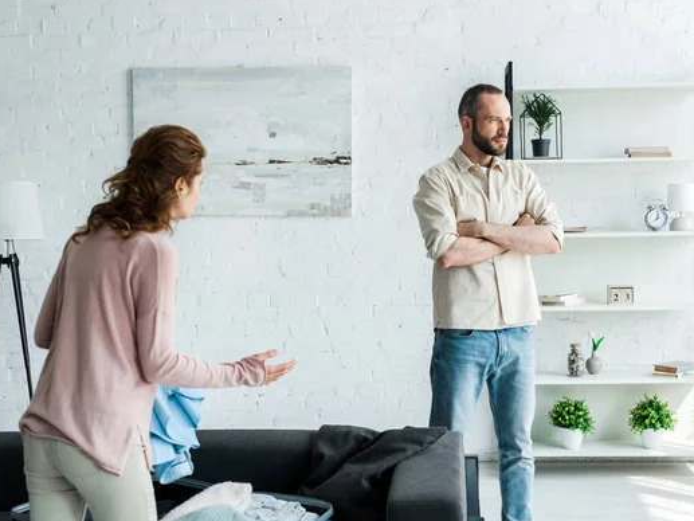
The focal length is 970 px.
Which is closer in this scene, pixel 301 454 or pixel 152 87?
pixel 301 454

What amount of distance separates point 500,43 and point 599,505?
7.70ft

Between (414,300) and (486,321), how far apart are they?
5.98 ft

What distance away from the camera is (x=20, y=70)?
5.19 metres

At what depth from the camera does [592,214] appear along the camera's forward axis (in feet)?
16.5

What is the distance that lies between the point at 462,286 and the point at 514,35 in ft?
6.99

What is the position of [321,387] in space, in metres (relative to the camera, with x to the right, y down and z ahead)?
(-0.14, 0.67, 5.15)

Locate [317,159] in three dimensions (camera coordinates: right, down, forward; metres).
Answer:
(-0.15, -0.53, 5.08)

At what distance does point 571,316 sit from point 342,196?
1354mm

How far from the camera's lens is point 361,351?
16.9 feet

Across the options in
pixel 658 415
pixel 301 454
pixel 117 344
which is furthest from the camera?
pixel 658 415

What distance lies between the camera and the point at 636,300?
5023 millimetres

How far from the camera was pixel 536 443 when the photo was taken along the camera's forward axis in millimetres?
4962

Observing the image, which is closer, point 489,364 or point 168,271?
point 168,271

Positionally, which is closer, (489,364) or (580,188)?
(489,364)

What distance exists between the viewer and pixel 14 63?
5.19 meters

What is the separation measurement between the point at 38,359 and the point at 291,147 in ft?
5.92

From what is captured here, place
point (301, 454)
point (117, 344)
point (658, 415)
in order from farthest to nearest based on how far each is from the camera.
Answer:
1. point (658, 415)
2. point (301, 454)
3. point (117, 344)

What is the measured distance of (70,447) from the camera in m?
1.94

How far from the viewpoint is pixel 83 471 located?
1.94 meters

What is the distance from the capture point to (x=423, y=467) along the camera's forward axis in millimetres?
2631

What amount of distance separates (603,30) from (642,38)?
0.67ft

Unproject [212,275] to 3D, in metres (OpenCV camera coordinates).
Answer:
(-0.71, 0.08, 5.17)
